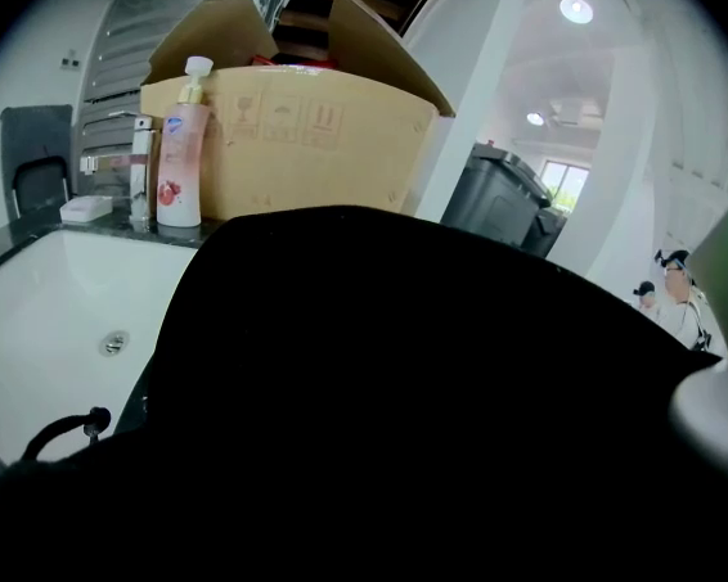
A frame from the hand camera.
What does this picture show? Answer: It shows a tilted, wide-angle indoor view of a sink and counter area, with a big black shape covering much of the frame and a white room beyond.
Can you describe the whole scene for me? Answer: A white sink sits on the left beside a dark countertop holding a pump bottle and an open cardboard box. A large black shape blocks much of the lower and middle part of the view. On the right, past a white pillar, there are dark bins, a bright window and people wearing dark caps.
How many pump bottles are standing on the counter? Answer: One pump bottle
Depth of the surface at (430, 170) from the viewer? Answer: 535 millimeters
